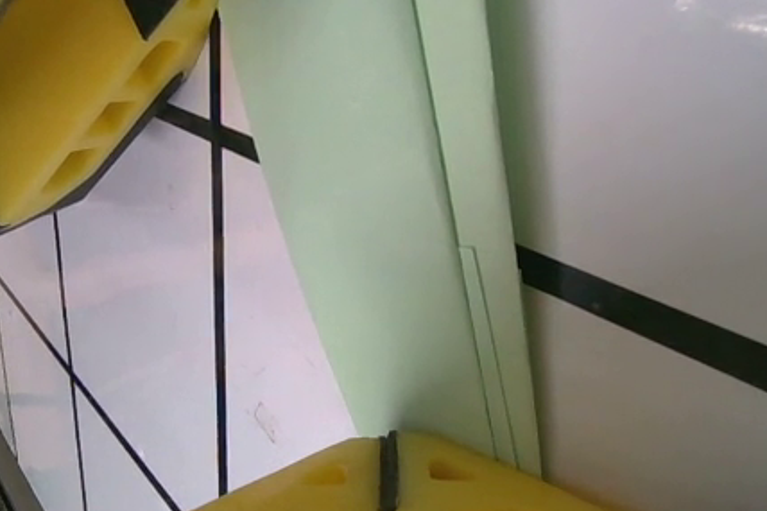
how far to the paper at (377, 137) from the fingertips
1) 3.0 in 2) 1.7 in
2)
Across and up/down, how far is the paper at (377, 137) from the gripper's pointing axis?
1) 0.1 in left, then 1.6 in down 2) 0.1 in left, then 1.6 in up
2)
